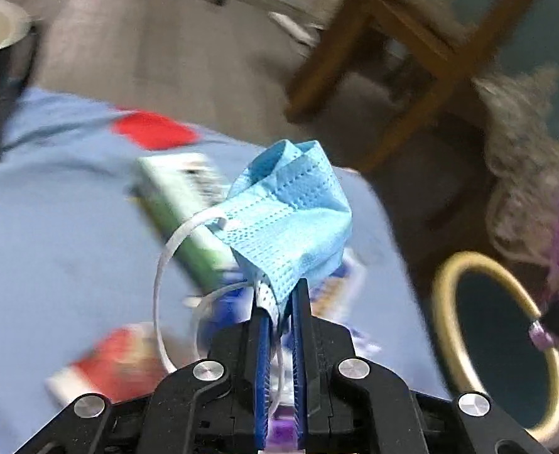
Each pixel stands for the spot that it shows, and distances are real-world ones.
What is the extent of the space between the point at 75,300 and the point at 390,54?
190.0 centimetres

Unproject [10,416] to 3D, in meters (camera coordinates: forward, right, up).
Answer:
(0.154, -0.146, -0.106)

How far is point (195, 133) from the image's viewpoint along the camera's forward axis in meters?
0.378

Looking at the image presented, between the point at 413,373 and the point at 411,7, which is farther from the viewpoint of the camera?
the point at 411,7

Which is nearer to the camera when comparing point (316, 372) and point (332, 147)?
point (316, 372)

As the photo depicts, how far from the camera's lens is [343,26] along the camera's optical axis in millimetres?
861

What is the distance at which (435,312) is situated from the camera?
1.196 ft

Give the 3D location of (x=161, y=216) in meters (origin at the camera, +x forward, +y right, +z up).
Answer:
(0.282, -0.089, 0.007)

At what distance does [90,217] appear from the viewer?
26.3cm

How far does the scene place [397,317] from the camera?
14.18 inches

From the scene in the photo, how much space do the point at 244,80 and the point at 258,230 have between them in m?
0.988

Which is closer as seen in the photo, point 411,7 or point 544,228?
point 544,228

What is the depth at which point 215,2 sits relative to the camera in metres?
1.317

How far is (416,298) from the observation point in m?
0.400

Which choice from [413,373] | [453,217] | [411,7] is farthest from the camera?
[453,217]

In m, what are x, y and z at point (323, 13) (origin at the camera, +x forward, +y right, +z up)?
(0.911, 0.117, 0.564)

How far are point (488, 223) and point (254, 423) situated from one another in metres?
0.556

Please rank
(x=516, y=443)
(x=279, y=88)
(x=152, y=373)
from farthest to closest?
(x=279, y=88), (x=152, y=373), (x=516, y=443)

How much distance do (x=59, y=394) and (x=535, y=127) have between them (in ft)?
2.010

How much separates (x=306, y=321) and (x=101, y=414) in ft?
0.179

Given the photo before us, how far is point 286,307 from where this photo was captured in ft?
0.370

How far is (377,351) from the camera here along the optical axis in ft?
1.042
